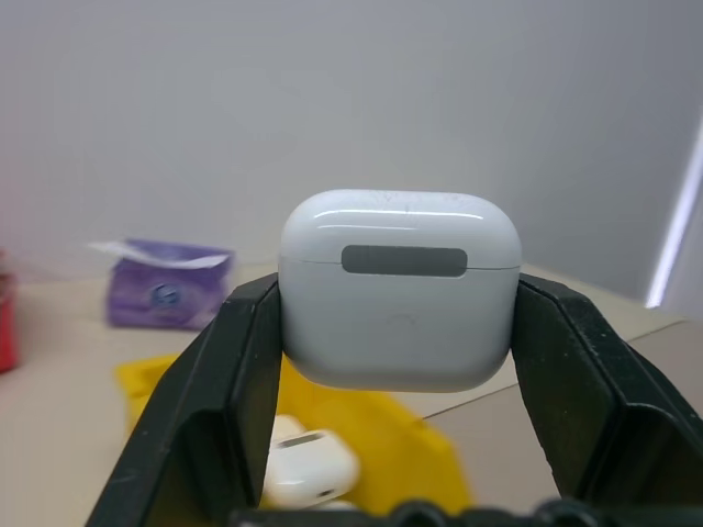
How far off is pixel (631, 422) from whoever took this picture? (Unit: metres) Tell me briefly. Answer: Roughly 0.059 m from the viewpoint.
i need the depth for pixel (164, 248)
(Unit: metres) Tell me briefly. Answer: 0.474 m or so.
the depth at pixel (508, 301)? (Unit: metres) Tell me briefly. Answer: That's 0.087 m.
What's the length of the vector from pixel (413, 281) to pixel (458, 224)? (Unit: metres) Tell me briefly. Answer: That's roughly 0.014 m.
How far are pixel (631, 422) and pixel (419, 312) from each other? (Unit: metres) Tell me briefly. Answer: roughly 0.039 m
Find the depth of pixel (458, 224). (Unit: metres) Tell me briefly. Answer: The depth is 0.084 m.
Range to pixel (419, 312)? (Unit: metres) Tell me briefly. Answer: It's about 0.087 m away.
